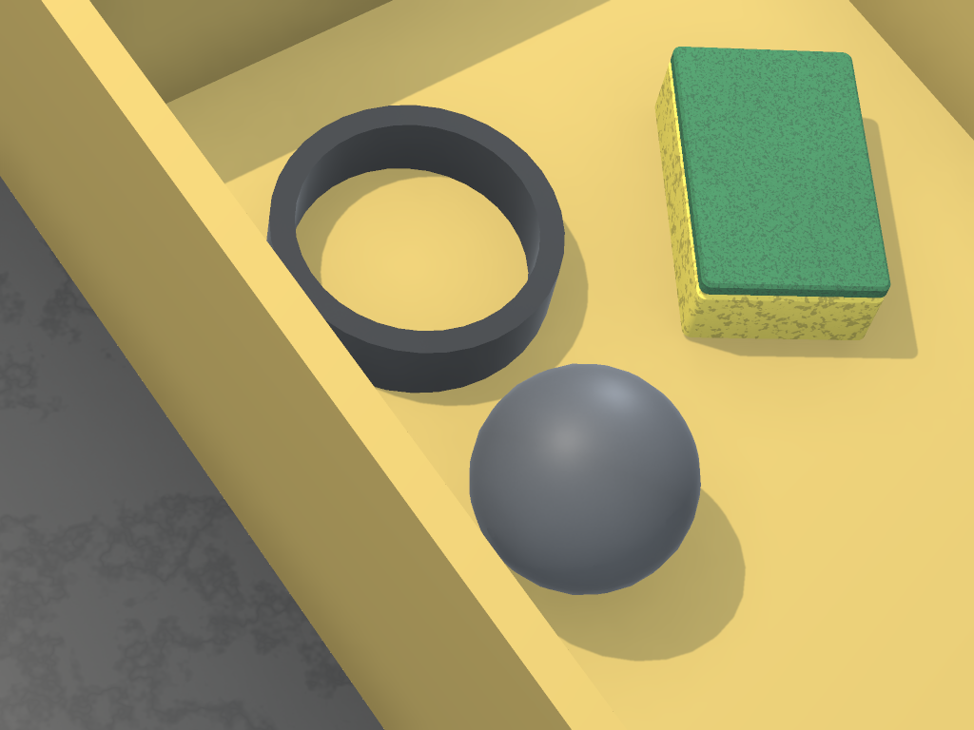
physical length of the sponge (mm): 97
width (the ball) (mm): 66
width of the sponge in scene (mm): 66
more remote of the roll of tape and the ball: roll of tape
